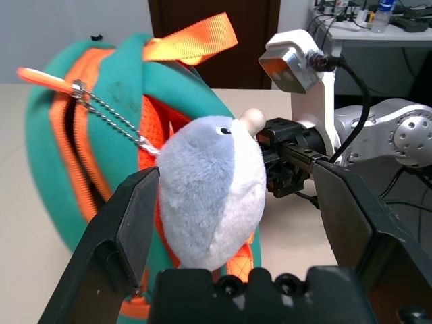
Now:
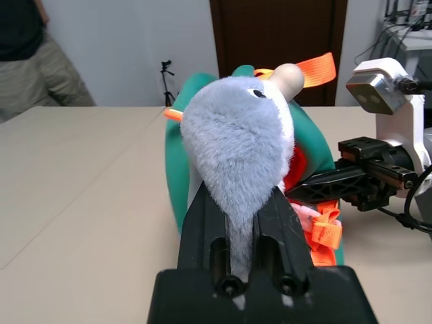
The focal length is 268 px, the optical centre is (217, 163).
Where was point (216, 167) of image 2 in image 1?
moved
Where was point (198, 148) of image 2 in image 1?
moved
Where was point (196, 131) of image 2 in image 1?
moved
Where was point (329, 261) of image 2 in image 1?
[236, 255]
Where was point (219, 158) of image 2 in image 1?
moved
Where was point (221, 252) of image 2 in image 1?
on the gripper
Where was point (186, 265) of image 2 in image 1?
on the gripper
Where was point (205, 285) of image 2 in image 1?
on the gripper
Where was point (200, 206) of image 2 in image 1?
on the gripper
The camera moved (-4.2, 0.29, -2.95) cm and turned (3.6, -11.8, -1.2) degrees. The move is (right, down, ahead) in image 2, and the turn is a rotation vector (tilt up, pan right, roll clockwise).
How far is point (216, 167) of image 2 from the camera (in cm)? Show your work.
Same point in image 1: it moved, so can't triangulate
Depth ~ 9.9 cm
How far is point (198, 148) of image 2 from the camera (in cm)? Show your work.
Same point in image 1: it moved, so can't triangulate
Depth ~ 10.5 cm
